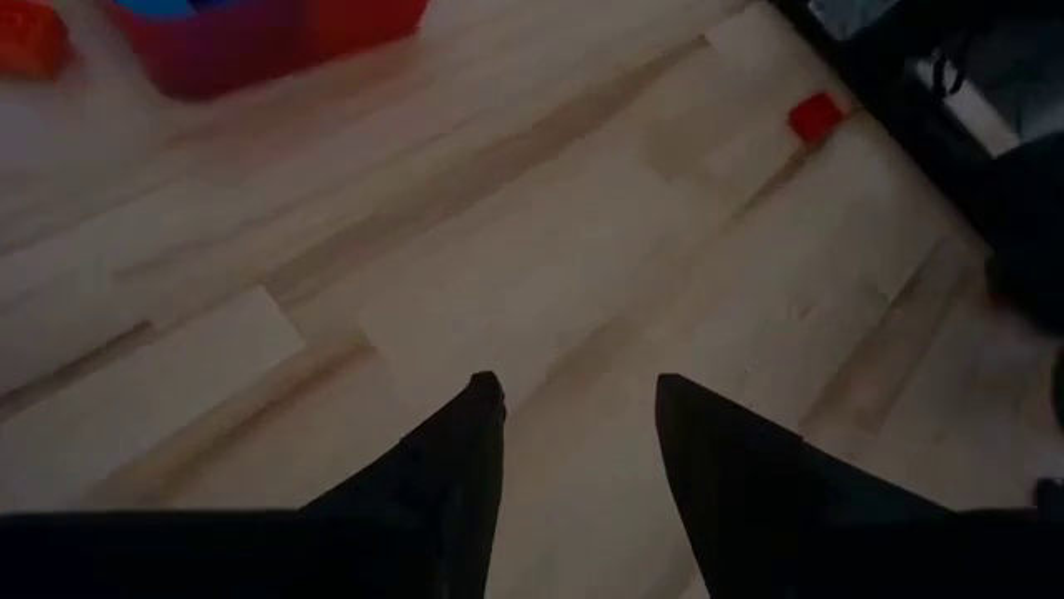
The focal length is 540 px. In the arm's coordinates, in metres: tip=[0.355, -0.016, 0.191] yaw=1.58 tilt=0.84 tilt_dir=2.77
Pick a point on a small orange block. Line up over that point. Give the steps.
Small orange block: pixel (35, 44)
Going straight down, the gripper lands at: (412, 482)
Error right in the picture: about -0.207 m
Error up in the picture: about 0.198 m
Picture right, in the arm's axes = (cos(yaw), sin(yaw)) = (cos(1.58), sin(1.58)) = (-0.009, 1.000)
Picture up, in the arm's axes = (-sin(yaw), cos(yaw)) = (-1.000, -0.009)
Move = error right * picture right + error up * picture up = -0.207 * (-0.009, 1.000) + 0.198 * (-1.000, -0.009) = (-0.196, -0.209) m
Target = tip + move = (0.355, -0.016) + (-0.196, -0.209) = (0.159, -0.225) m
Length of the move = sqrt((-0.196)^2 + (-0.209)^2) = 0.287 m
Lined up before moving (within 0.02 m)? 0.287 >= 0.02, so no
